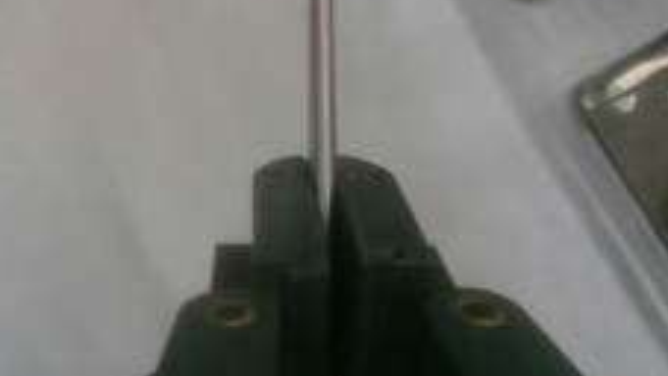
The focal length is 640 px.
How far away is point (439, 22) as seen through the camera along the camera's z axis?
0.694 ft

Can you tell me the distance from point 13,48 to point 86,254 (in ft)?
0.190

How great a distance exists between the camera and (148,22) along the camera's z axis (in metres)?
0.174

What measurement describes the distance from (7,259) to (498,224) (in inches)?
5.42

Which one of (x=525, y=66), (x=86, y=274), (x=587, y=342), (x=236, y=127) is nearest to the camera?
(x=86, y=274)

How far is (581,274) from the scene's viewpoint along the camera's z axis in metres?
0.205

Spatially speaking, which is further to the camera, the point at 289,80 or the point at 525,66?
the point at 525,66

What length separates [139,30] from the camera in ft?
0.564

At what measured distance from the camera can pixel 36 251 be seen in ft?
0.485

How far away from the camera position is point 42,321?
0.145m

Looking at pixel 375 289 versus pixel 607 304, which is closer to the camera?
pixel 375 289

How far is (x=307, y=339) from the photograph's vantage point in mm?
77

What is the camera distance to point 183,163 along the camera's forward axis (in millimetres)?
167

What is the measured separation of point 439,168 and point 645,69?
0.217 feet

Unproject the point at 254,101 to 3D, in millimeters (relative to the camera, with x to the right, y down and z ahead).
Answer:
(-23, -25, 180)

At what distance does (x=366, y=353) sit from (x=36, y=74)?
124 mm

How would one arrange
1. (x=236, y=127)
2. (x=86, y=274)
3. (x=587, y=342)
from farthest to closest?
(x=587, y=342) → (x=236, y=127) → (x=86, y=274)

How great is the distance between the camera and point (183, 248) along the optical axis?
16.2 centimetres

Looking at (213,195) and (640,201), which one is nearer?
(213,195)

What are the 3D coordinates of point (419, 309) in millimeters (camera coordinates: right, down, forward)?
(10, 14, 76)

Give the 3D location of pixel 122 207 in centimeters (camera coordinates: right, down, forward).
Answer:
(-5.4, 0.5, 15.8)

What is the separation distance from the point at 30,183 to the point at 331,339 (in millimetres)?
101

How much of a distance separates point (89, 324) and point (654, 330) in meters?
0.168
